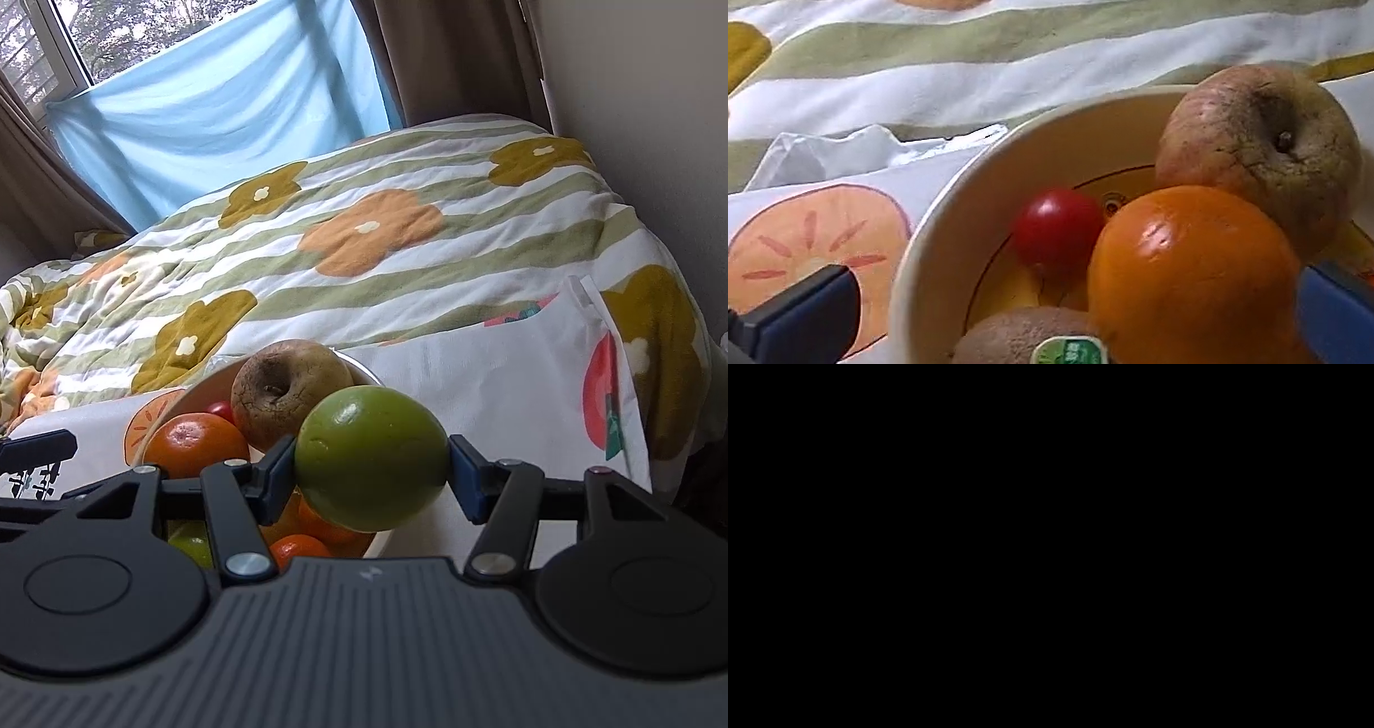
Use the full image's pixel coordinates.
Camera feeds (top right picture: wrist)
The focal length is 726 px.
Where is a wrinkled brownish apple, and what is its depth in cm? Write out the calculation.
Location: (1261, 150)
Endpoints: (1179, 103), (1354, 194)
Size in the image = √((1354 - 1179)² + (194 - 103)²) = 197 px
Real size ≈ 6.5 cm
Distance = focal length × real size / size in the image = 726 × 6.5 / 197 = 24.0 cm
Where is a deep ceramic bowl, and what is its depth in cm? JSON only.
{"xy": [936, 261], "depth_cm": 23.2}
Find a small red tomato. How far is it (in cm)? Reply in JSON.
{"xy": [1059, 232], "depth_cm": 24.3}
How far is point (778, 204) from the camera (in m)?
0.286
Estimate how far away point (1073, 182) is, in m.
0.277
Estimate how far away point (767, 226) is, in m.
0.276
